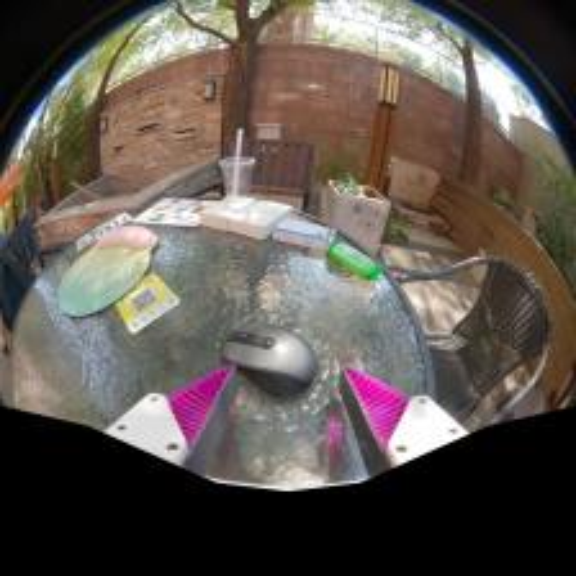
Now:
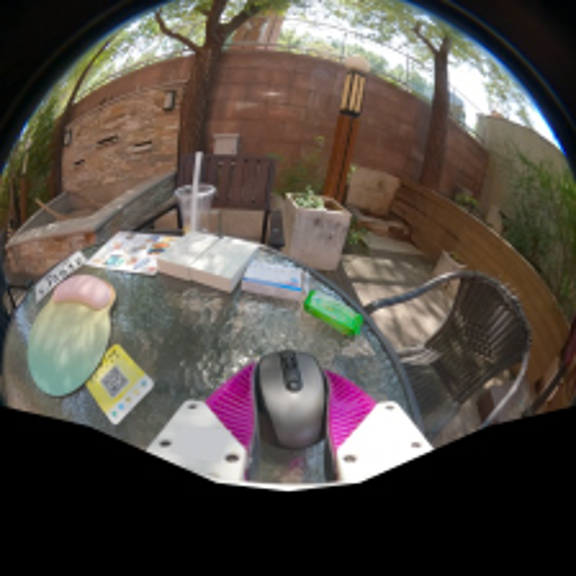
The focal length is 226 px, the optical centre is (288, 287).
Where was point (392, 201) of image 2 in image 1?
[432, 196]
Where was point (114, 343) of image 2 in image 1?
[151, 272]
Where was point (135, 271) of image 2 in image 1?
[178, 224]
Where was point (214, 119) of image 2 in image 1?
[257, 109]
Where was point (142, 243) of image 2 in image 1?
[187, 205]
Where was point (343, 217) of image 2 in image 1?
[382, 205]
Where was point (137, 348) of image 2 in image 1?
[172, 278]
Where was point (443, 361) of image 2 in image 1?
[468, 348]
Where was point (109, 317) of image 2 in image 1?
[149, 255]
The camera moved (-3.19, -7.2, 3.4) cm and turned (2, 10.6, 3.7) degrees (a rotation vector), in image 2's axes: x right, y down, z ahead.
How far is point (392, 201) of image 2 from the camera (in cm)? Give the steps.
Match in image 1: (432, 196)
Lens distortion: too large to triangulate
Depth ≈ 314.4 cm
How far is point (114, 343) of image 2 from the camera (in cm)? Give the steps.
Match in image 1: (151, 272)
Lens distortion: too large to triangulate
Depth ≈ 22.6 cm
